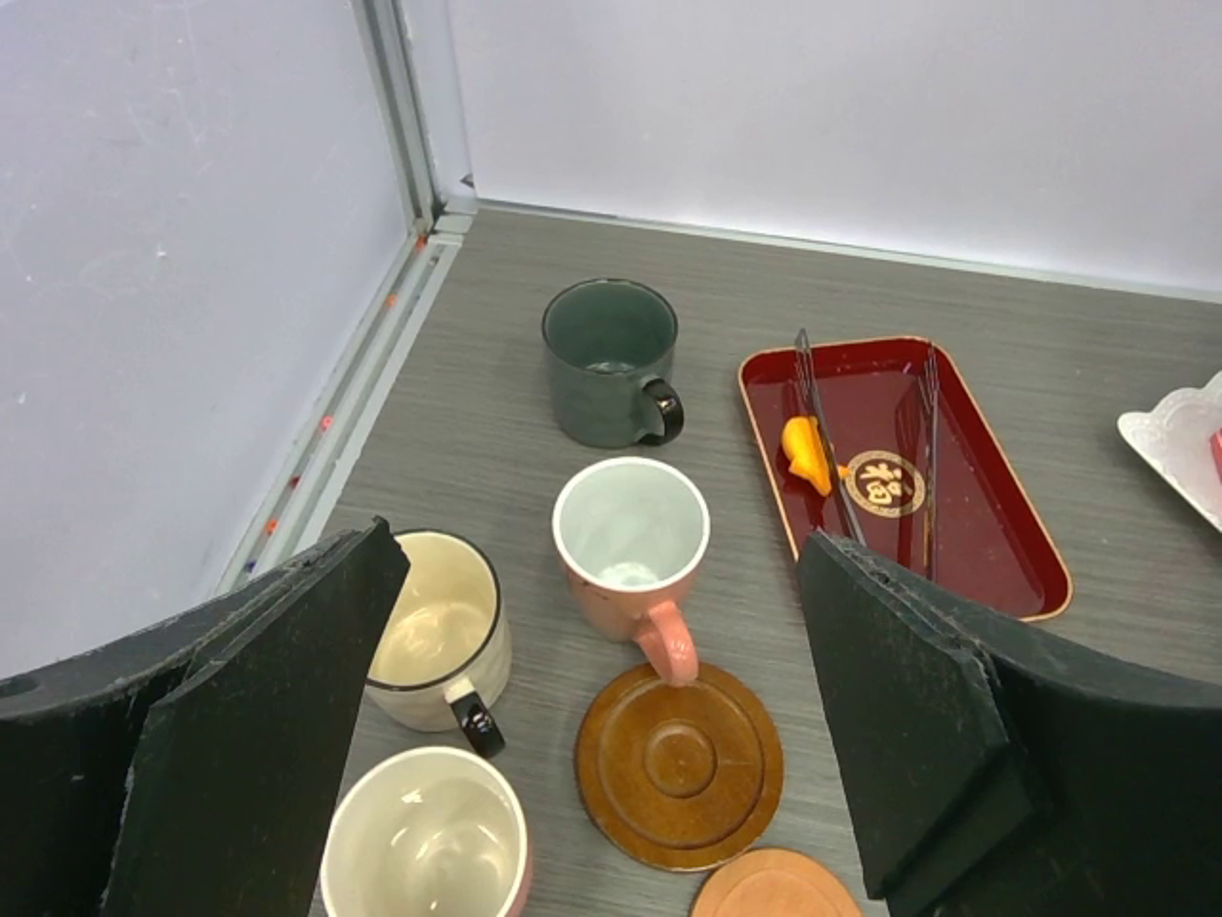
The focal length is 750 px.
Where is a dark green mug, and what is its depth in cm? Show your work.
Location: (608, 329)
Endpoints: (549, 366), (672, 359)
Size in the image = sqrt((672 - 549)^2 + (366 - 359)^2) = 123 px
Actual size: about 8.0 cm
Distance from the camera = focal length * actual size / size in the image = 750 * 8.0 / 123 = 48.8 cm
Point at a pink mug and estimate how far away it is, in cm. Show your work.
Location: (631, 516)
Endpoints: (621, 638), (636, 457)
Size in the image = sqrt((636 - 621)^2 + (638 - 457)^2) = 182 px
Actual size: about 10.2 cm
Distance from the camera = focal length * actual size / size in the image = 750 * 10.2 / 182 = 42.0 cm
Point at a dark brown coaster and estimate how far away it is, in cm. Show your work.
Location: (680, 765)
Endpoints: (577, 770), (782, 764)
Size in the image = sqrt((782 - 577)^2 + (770 - 764)^2) = 205 px
Actual size: about 10.8 cm
Distance from the camera = focal length * actual size / size in the image = 750 * 10.8 / 205 = 39.5 cm
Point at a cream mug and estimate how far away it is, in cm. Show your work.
Location: (451, 639)
Endpoints: (431, 731), (469, 544)
Size in the image = sqrt((469 - 431)^2 + (731 - 544)^2) = 191 px
Actual size: about 10.2 cm
Distance from the camera = focal length * actual size / size in the image = 750 * 10.2 / 191 = 40.1 cm
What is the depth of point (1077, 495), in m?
0.517
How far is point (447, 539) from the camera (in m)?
0.396
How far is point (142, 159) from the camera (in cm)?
39.6
